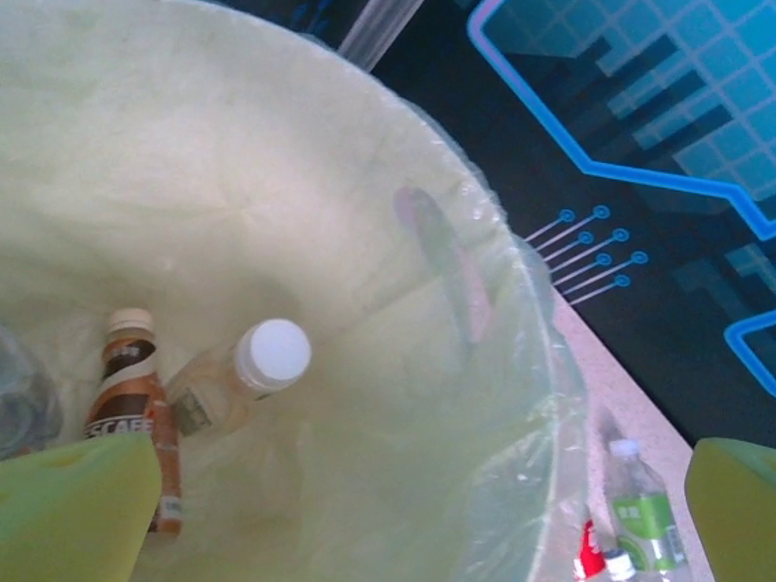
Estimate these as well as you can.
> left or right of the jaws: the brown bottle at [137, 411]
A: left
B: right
A
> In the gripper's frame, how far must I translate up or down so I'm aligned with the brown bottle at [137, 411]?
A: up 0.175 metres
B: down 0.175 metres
B
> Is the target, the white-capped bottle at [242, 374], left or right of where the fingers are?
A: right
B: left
B
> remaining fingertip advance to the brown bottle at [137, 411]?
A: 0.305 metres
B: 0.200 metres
B
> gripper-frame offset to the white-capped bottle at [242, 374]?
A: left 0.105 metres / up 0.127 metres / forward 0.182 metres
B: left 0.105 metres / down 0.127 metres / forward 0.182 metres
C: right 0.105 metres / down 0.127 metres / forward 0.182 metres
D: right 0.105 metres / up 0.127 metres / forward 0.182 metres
B
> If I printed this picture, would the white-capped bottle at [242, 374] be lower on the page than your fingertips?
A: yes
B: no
B
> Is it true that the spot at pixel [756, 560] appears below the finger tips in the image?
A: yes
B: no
A
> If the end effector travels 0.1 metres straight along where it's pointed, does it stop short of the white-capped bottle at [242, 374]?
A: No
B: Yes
B
